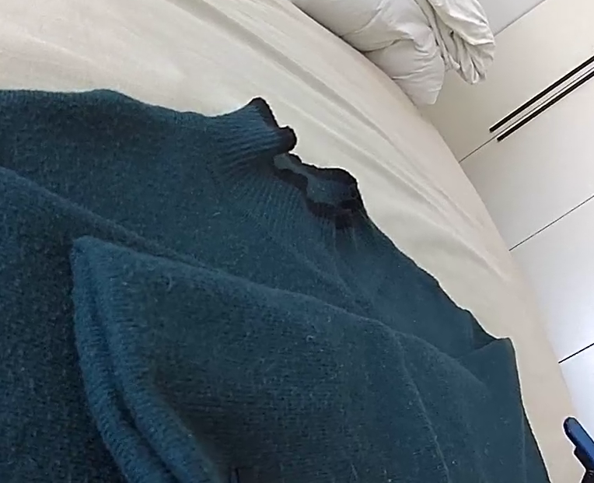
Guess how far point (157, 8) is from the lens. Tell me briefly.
Around 0.347 meters.

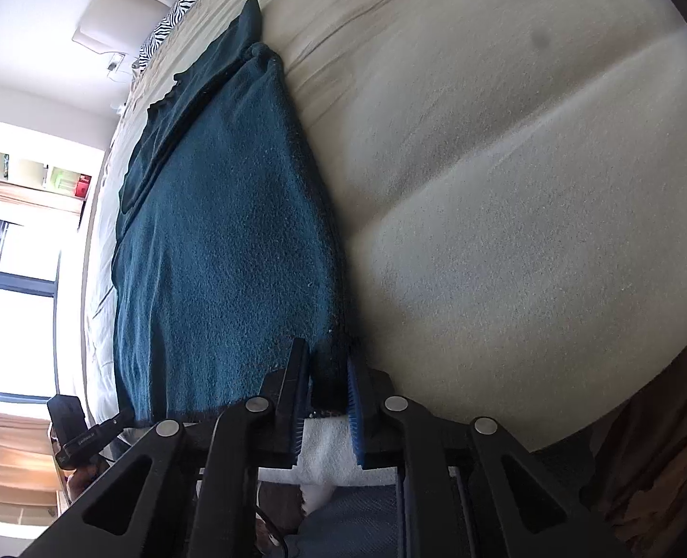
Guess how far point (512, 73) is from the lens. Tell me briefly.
Around 0.103 meters.

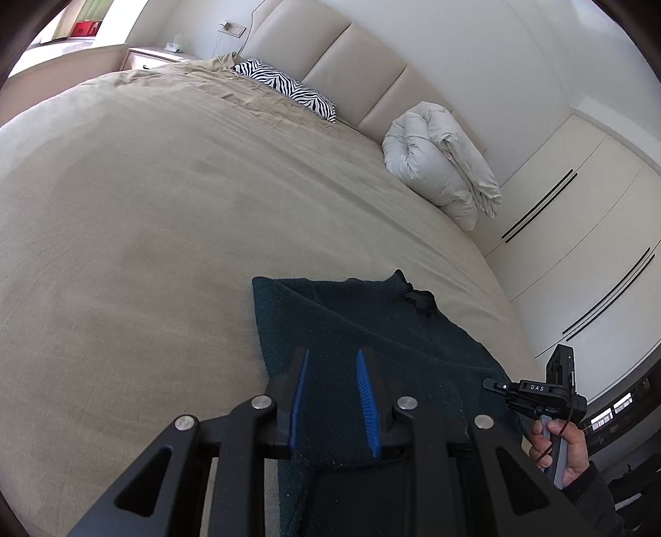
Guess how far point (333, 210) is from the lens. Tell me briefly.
Around 0.440 meters.

